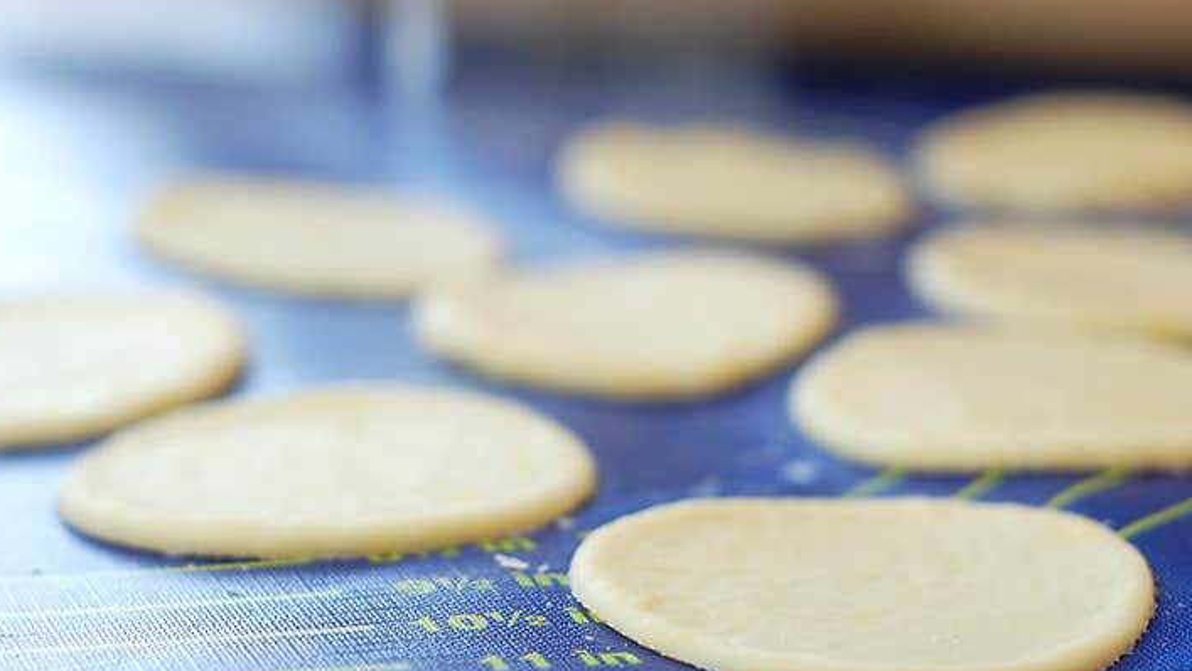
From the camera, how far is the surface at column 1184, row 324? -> approx. 42.7 centimetres
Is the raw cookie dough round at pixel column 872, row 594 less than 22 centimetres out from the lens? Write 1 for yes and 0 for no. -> 0
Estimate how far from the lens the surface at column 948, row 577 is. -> approx. 34.0 centimetres
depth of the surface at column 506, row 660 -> approx. 32.4 centimetres
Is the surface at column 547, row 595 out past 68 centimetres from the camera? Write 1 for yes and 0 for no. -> 0
